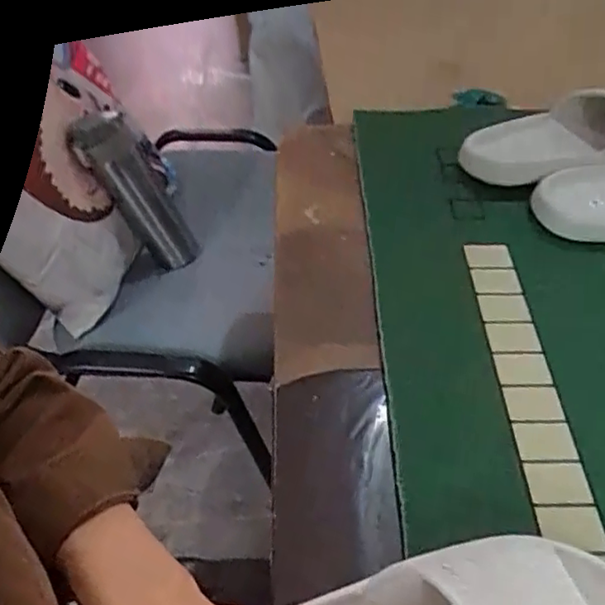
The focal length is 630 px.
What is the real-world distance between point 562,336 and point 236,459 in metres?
0.72

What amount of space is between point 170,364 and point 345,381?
0.977 ft

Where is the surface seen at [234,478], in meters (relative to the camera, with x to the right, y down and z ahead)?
(-0.128, 0.329, 1.186)

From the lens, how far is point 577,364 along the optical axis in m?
0.64

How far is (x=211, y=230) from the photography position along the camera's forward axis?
3.382ft

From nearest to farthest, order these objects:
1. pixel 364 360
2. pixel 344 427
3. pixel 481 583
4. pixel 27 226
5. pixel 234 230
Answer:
pixel 481 583 < pixel 344 427 < pixel 364 360 < pixel 27 226 < pixel 234 230

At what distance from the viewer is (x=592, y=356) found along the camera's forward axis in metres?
0.62

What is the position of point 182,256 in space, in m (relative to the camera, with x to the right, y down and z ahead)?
(-0.170, -0.065, 0.895)

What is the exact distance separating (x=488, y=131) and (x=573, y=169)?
101 millimetres

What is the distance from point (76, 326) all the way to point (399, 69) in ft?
1.61

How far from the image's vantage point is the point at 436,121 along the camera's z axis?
68.3cm

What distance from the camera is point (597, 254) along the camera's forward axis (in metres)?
0.59

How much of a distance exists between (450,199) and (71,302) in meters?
0.47

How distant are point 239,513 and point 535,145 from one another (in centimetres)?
84.1

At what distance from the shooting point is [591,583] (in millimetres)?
341

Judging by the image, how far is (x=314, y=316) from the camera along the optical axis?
0.52 m

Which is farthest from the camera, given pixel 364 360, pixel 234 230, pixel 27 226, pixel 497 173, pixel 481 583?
pixel 234 230

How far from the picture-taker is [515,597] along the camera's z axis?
1.009 feet

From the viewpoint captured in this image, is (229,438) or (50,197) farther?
(229,438)

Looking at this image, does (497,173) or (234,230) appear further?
(234,230)

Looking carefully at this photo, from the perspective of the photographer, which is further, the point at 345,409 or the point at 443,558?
the point at 345,409

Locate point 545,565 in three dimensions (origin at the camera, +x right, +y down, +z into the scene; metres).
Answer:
(0.128, 0.139, 0.335)

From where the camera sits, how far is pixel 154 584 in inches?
12.29
